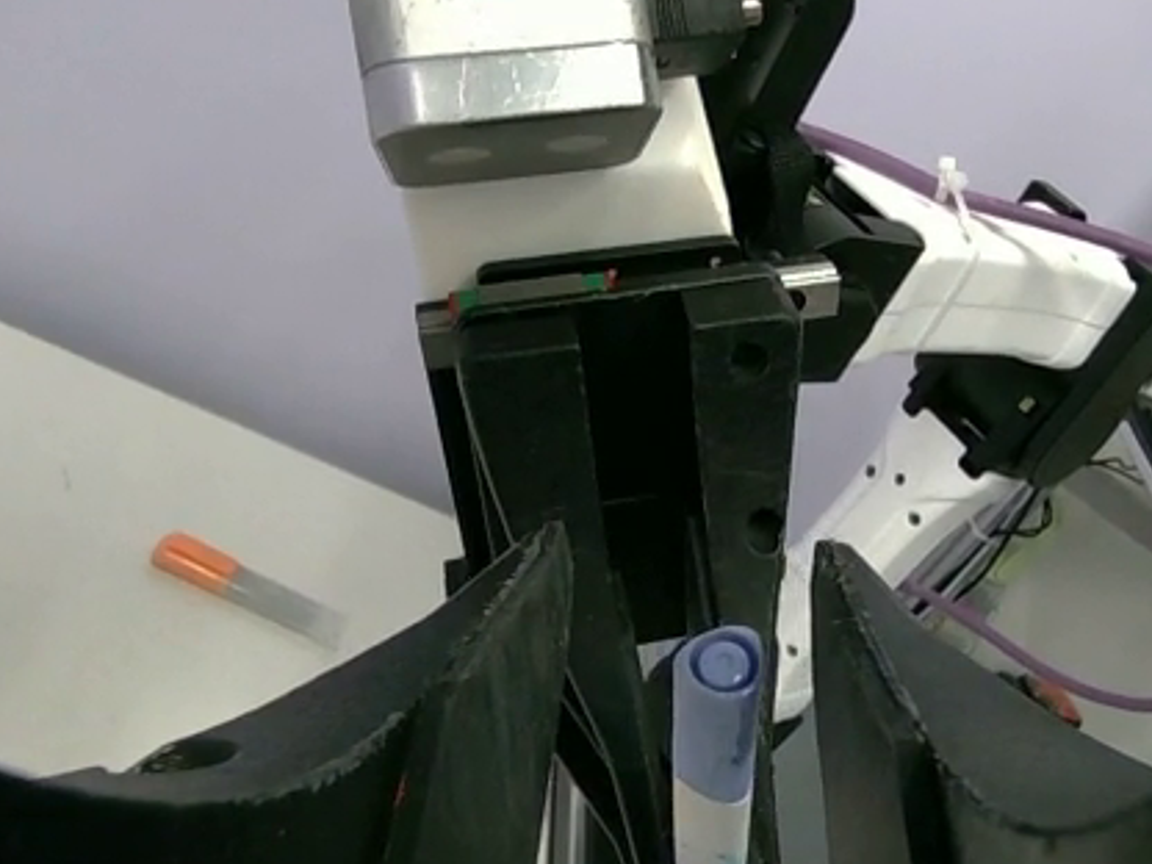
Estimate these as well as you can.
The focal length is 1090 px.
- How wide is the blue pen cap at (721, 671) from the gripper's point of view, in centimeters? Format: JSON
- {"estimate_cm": 1.1}
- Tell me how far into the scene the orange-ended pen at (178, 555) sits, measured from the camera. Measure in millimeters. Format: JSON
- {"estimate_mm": 638}
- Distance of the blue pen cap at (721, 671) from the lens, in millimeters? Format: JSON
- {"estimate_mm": 143}
